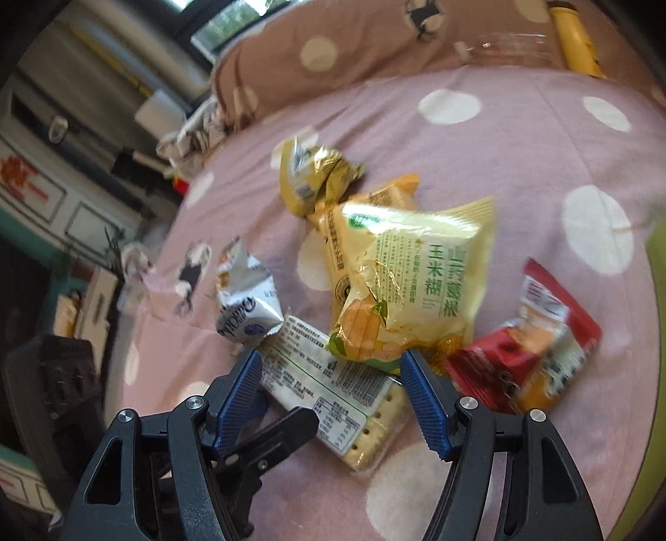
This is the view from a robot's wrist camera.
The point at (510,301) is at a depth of 4.5 in.
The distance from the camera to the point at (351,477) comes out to 4.5 in.
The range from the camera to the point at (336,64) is 12.6 in.
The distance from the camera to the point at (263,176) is 11.2 in.
